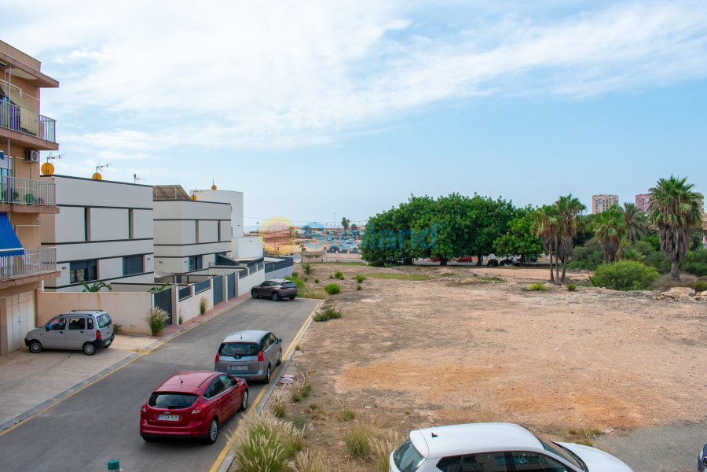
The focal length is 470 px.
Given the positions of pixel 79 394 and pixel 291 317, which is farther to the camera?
pixel 291 317

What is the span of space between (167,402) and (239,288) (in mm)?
27376

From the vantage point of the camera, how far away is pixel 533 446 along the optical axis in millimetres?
6219

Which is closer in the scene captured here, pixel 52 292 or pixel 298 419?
pixel 298 419

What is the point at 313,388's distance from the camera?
14422 millimetres

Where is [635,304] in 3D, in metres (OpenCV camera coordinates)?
(18.23, 4.40, 30.11)

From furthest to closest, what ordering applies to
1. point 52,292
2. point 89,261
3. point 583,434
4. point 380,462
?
point 89,261 → point 52,292 → point 583,434 → point 380,462

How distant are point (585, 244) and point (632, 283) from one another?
3720cm

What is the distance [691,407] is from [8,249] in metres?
21.6

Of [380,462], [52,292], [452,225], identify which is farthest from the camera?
[452,225]

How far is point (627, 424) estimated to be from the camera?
1088cm

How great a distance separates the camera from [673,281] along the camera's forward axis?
43.3 m

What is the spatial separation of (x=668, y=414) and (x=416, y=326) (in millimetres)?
13830

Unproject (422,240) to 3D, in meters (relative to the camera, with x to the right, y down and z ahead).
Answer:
(11.22, 0.70, 75.88)

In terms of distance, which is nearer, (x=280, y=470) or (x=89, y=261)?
(x=280, y=470)

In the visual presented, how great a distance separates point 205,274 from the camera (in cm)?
3384

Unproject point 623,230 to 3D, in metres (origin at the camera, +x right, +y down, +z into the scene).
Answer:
(29.70, -0.56, 51.19)

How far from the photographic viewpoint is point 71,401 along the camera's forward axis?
13.1 meters

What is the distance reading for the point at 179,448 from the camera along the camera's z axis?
998 cm

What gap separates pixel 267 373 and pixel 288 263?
38262 millimetres

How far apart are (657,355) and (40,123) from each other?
2624cm

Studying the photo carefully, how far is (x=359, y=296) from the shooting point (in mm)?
37625

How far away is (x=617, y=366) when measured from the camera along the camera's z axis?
16.0 m
